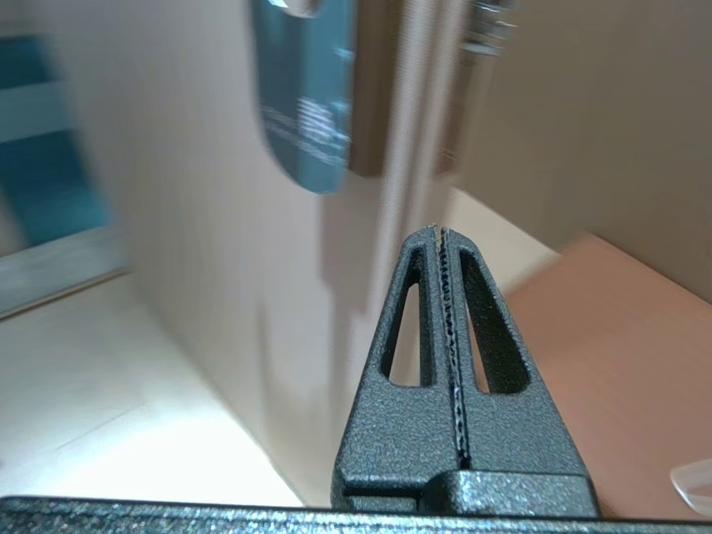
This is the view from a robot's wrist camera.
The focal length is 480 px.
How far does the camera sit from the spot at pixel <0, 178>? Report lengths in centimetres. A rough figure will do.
Roughly 170 cm from the viewpoint.
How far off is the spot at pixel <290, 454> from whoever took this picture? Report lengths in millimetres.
That's 911 mm.
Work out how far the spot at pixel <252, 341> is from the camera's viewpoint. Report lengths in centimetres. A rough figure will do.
Around 79 cm.
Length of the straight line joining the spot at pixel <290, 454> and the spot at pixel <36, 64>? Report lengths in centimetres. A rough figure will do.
About 235 cm, straight-line.
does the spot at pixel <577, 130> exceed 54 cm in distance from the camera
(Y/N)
Y
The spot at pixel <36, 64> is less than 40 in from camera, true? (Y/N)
N
